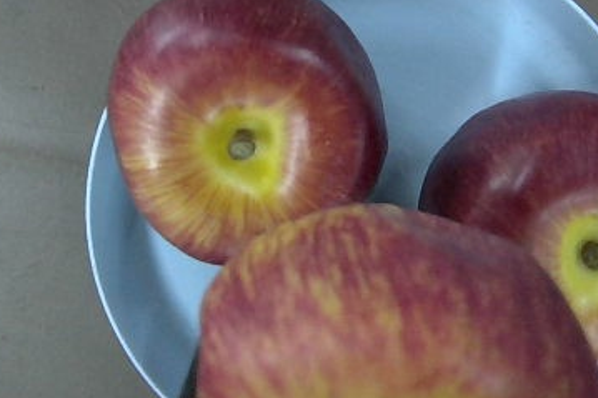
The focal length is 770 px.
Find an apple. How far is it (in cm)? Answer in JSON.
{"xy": [390, 350], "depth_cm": 11.4}
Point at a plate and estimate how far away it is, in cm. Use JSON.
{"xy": [463, 30], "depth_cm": 25.1}
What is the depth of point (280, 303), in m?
0.12
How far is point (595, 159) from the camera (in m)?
0.20
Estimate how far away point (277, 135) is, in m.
0.19
